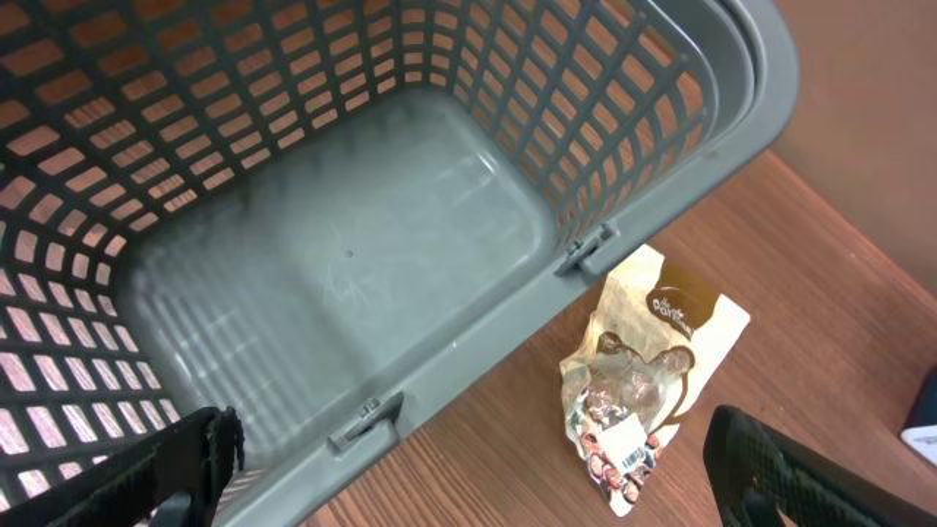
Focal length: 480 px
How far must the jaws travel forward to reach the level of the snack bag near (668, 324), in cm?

Looks like 29.5 centimeters.

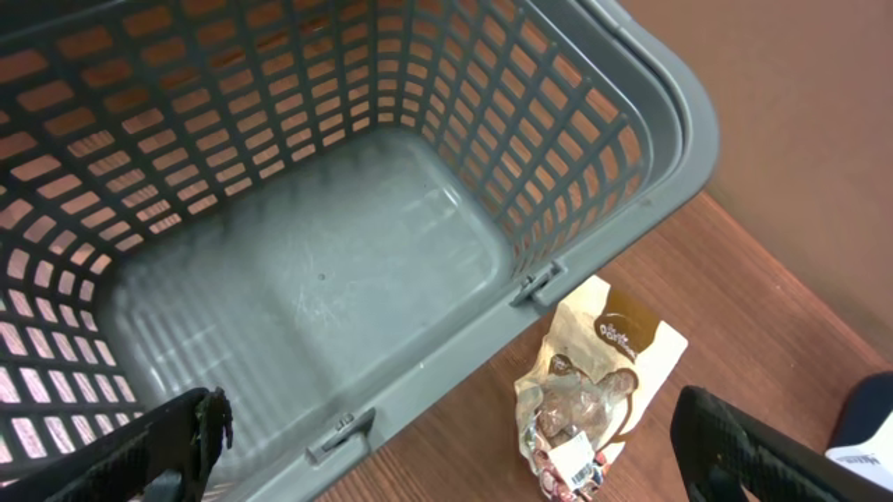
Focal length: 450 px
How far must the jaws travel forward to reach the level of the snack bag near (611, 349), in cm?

Looks like 28.8 centimeters.

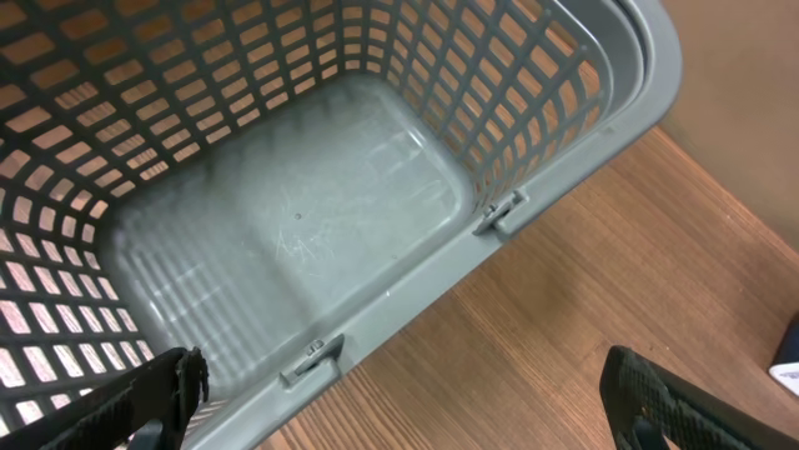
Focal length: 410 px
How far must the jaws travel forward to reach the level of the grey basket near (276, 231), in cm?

Looks like 30.8 centimeters.

